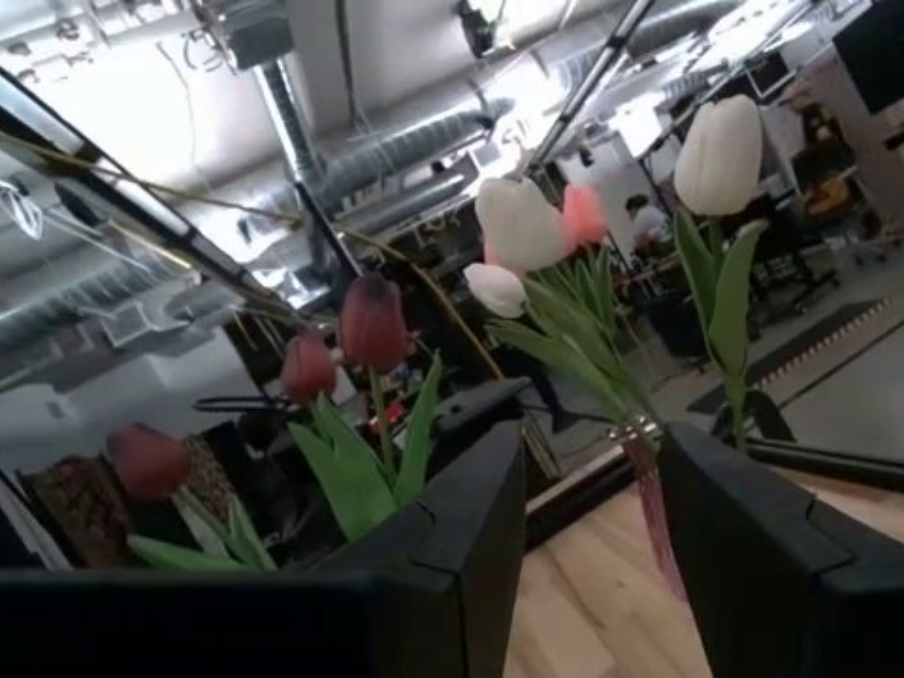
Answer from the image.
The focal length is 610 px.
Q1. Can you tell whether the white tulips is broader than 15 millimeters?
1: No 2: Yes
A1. 2

